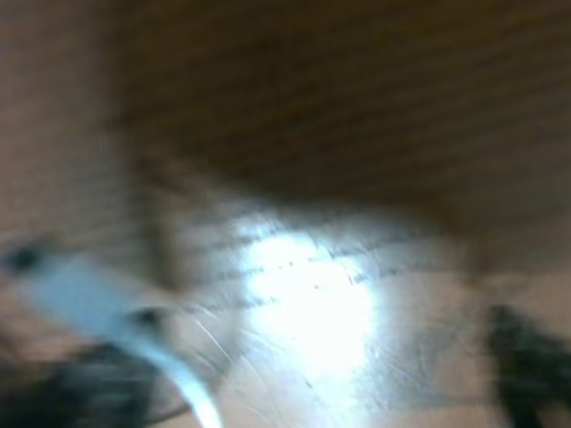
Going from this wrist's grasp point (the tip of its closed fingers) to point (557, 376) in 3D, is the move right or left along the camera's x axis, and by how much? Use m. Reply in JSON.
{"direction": "right", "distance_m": 0.042}

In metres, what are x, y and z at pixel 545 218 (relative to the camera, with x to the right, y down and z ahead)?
(0.069, 0.001, 0.096)

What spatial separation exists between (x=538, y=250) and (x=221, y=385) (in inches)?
4.02

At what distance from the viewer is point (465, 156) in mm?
91

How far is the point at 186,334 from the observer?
0.116 m

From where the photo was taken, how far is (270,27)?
8.3cm

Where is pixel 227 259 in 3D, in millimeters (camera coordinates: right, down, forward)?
(-15, 12, 105)

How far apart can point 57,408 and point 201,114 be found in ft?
0.205

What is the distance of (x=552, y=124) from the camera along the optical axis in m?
0.087

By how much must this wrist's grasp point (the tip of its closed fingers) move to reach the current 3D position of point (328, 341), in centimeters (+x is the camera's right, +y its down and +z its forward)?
(0.5, 0.4, 2.0)

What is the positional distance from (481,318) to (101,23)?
122 mm

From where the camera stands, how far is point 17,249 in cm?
10.7

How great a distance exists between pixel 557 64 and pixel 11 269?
0.146 metres

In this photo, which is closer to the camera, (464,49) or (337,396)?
(464,49)

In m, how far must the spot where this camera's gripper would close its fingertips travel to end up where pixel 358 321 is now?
0.022

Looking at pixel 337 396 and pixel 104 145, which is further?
pixel 337 396

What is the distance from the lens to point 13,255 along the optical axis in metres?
0.108

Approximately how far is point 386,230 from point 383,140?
0.024m

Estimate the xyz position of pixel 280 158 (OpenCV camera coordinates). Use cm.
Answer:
(-0.1, -1.3, 9.4)

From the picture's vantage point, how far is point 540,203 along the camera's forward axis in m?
0.094

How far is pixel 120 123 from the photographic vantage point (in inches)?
3.65

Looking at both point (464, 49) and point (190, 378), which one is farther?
point (190, 378)

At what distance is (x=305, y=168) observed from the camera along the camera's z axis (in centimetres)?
9.4

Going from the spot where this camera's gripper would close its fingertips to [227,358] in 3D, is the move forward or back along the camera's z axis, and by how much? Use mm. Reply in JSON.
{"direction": "forward", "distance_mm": 24}
